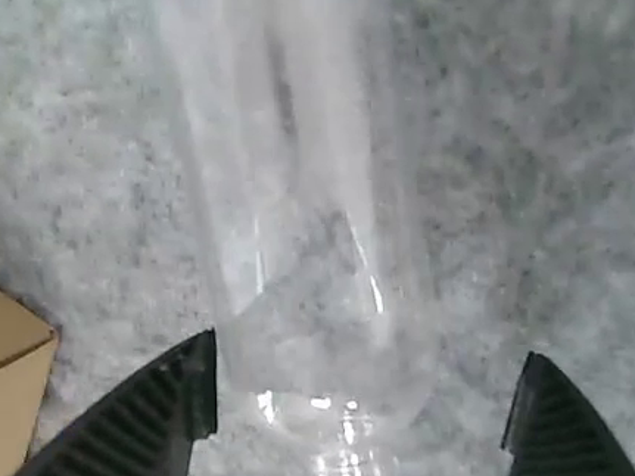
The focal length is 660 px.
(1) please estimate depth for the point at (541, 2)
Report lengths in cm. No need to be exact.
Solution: 12 cm
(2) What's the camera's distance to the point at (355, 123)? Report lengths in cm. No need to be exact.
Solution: 14 cm
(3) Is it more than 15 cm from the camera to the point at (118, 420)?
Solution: No
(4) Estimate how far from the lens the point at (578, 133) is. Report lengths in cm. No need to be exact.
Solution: 13 cm
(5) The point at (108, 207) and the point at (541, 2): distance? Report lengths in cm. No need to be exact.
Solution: 12 cm
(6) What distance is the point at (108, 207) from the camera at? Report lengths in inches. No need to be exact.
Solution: 7 in
